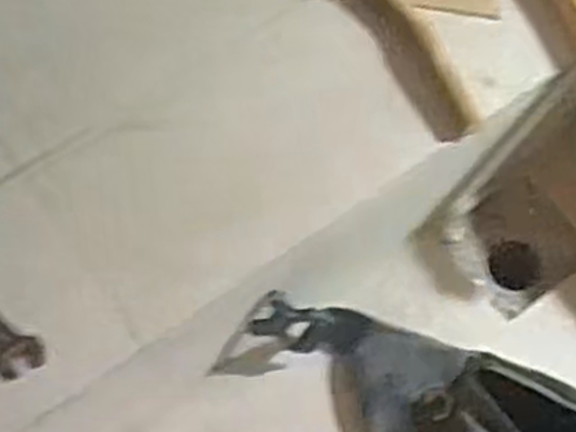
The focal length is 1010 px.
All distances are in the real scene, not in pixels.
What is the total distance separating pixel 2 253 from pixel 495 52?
15.25 inches

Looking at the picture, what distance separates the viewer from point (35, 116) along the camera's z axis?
787 millimetres

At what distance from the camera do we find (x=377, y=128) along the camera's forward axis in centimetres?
81.2

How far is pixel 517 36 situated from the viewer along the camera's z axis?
784mm

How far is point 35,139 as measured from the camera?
776 millimetres

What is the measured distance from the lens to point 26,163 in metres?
0.765

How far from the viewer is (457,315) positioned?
780 millimetres

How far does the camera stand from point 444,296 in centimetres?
79.3

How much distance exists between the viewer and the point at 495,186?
840 mm

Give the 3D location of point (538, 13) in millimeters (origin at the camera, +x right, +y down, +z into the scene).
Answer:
(197, -160, 789)

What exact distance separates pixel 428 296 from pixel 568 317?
120 mm

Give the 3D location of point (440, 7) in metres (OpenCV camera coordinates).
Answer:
(0.121, -0.163, 0.800)

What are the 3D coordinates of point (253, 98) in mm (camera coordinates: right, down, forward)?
(-24, -89, 793)

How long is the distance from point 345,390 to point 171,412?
136mm

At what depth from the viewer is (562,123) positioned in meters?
0.803
